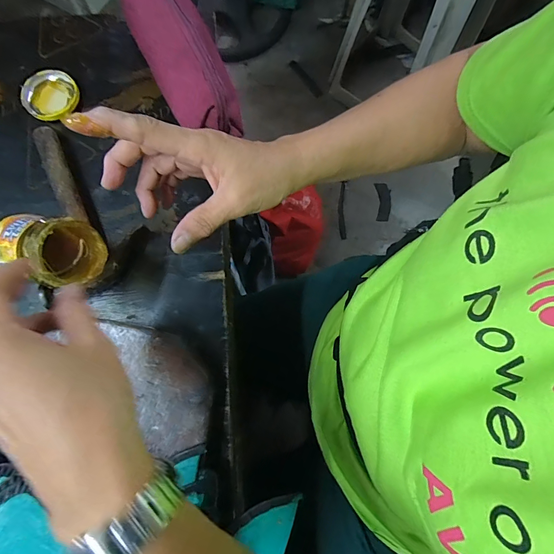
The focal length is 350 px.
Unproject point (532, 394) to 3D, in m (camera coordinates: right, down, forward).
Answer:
(0.126, 0.058, 0.174)

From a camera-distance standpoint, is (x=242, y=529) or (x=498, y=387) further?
(x=242, y=529)

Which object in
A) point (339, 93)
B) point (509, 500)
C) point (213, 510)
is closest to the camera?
point (509, 500)

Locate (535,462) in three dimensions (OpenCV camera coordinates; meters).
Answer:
(0.126, 0.090, 0.171)

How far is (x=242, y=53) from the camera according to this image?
133.2 cm

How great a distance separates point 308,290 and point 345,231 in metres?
0.720

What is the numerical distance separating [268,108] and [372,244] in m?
0.602

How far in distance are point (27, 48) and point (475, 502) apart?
60.4 cm

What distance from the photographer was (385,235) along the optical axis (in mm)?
1154

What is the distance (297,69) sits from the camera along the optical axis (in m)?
1.300

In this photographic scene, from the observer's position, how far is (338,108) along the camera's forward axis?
1.245 m

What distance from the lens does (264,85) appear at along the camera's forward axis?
127.9 cm

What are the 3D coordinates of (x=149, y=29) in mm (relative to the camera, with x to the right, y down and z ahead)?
(-132, -256, 363)

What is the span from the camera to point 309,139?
0.968 ft

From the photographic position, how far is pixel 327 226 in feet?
3.756

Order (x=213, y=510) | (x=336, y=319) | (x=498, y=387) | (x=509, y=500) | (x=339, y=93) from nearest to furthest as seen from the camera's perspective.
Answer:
(x=509, y=500), (x=498, y=387), (x=213, y=510), (x=336, y=319), (x=339, y=93)

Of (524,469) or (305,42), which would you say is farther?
(305,42)

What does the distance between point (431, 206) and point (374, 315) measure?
38.02 inches

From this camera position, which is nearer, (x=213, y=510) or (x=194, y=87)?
(x=213, y=510)

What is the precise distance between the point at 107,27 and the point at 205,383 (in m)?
0.438

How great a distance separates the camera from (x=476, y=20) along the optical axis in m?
0.866

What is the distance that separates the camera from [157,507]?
0.548ft

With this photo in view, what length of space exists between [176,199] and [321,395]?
266 millimetres
